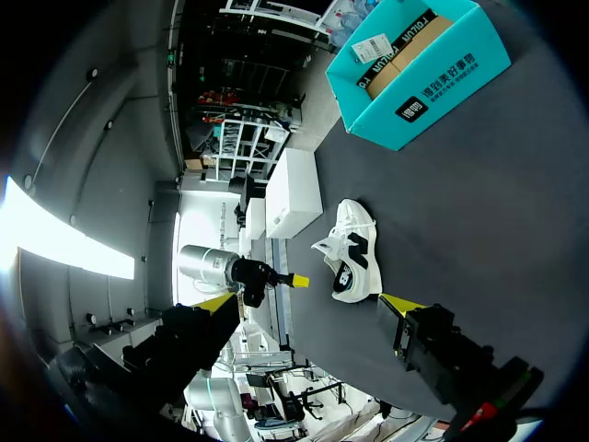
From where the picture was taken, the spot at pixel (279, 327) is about 133.3 centimeters away.
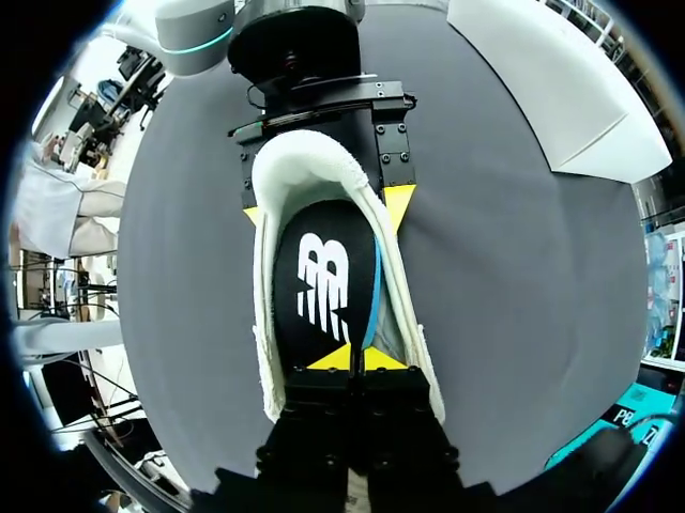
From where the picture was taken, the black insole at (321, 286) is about 10.9 centimeters away.
